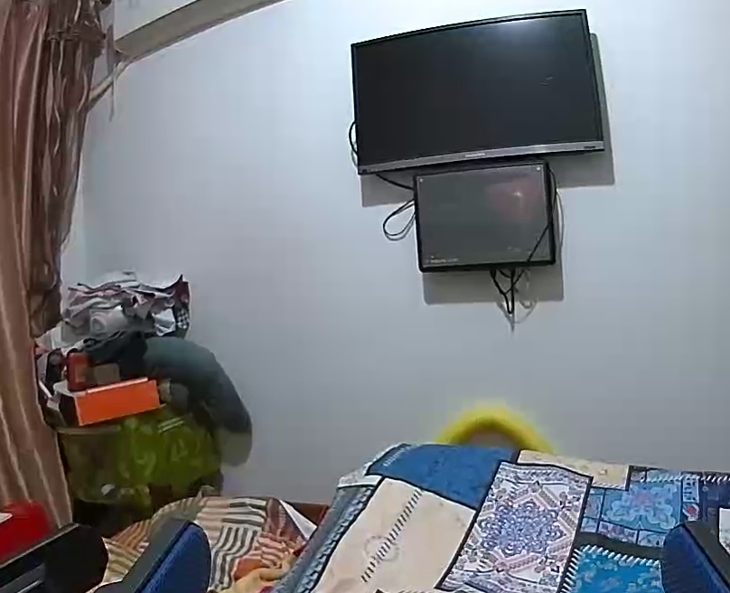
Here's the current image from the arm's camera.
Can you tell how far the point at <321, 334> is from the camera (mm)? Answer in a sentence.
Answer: The point at <321, 334> is at a depth of 1857 mm.
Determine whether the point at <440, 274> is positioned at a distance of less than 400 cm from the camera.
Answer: Yes
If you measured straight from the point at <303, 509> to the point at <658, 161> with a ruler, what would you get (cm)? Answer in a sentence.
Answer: Measured in 3D, the distance from the point at <303, 509> to the point at <658, 161> is 133.0 cm.
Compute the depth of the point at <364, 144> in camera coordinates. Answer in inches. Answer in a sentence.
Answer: From the lens, the point at <364, 144> is about 66.3 in away.
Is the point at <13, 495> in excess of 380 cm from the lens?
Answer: No
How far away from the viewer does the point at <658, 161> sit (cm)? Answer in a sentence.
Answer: Looking through the camera, the point at <658, 161> is about 140.8 cm away.
